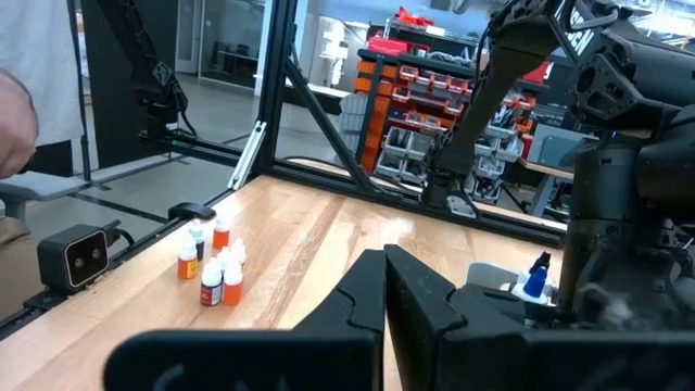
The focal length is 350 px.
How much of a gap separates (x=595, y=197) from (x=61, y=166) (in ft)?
8.70

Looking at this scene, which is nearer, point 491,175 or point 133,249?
point 133,249

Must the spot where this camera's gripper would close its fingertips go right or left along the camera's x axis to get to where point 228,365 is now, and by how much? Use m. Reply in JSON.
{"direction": "left", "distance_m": 0.023}

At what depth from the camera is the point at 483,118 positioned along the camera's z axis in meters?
0.57

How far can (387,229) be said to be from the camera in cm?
59.9

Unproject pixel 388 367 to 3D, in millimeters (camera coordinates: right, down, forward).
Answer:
(35, 155, 319)

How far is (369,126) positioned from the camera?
247.7cm

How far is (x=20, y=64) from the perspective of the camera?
1683 millimetres

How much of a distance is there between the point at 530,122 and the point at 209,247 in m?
2.16

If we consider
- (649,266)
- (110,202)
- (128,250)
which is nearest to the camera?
(649,266)

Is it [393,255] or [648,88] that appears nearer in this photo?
[393,255]

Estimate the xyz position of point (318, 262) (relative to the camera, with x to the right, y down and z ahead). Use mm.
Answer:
(-40, 86, 463)

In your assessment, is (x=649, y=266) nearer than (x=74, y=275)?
Yes

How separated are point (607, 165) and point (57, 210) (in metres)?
2.45

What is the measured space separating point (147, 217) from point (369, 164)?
144.8cm

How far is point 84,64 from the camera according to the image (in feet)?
6.67

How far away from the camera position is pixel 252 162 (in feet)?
2.18

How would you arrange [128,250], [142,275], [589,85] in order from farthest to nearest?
[128,250] → [142,275] → [589,85]

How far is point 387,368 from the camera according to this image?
0.32 meters

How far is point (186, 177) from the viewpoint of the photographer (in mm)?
2708

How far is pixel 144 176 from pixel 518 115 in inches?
101.57

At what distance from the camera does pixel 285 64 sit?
2.140 feet

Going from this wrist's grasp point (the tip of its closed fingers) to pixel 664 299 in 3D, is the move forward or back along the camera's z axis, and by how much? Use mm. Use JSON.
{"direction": "forward", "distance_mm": 74}

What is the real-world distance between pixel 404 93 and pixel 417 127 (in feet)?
0.75

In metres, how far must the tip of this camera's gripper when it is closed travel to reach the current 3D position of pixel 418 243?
0.48

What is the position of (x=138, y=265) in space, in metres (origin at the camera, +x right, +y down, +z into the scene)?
(-0.228, 0.074, 0.379)

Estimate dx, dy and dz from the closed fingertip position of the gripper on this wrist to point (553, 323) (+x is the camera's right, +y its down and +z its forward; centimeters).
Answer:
(12.6, 6.6, 12.4)
